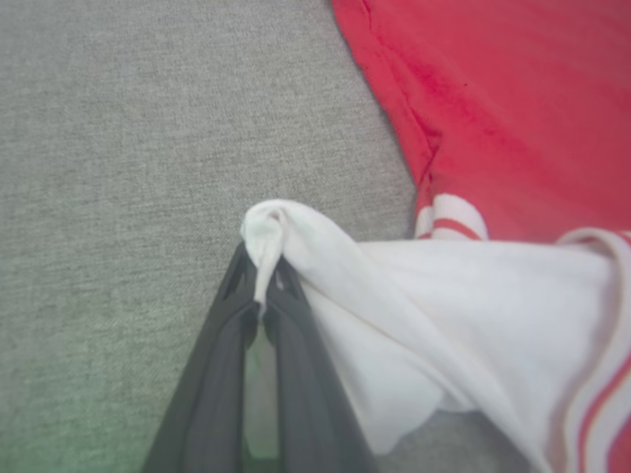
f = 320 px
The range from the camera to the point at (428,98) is 5.3 in.
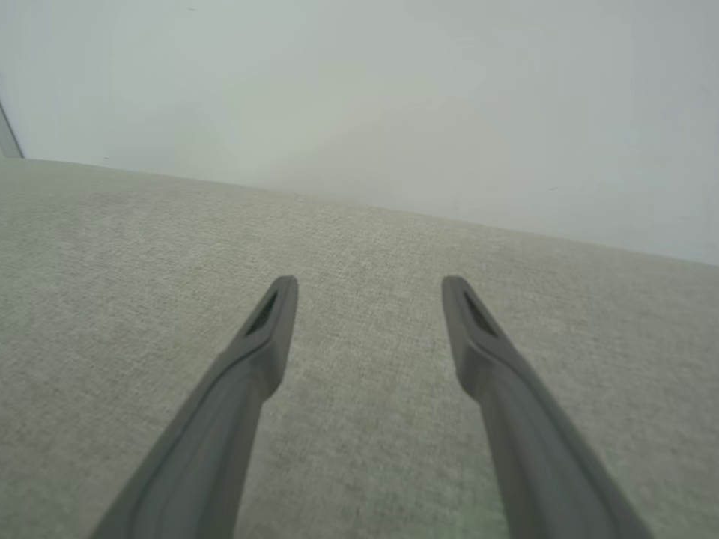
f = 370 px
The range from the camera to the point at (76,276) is 7.5 in.
